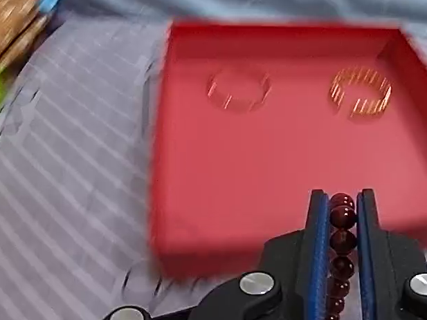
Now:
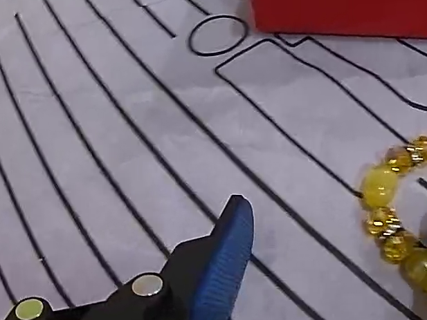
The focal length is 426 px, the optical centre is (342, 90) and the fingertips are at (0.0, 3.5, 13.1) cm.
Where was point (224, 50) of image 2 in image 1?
[147, 301]
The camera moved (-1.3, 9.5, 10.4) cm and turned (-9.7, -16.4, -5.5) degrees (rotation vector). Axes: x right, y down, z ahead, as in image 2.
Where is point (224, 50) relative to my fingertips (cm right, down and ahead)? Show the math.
Match in image 1: (147, 301)
Lens distortion: too large to triangulate
Depth ≈ 16.7 cm
Right of the camera = (x - centre x) × depth / focal length = (224 - 342) × 16.7 / 426 = -4.6 cm
Down from the camera = (y - centre y) × depth / focal length = (50 - 90) × 16.7 / 426 = -1.6 cm
From the fingertips = (right, down, depth) - fingertips = (-4.6, -1.6, 16.7) - (0.0, 3.5, 13.1) = (-4.6, -5.1, 3.6) cm
Between the fingers? no
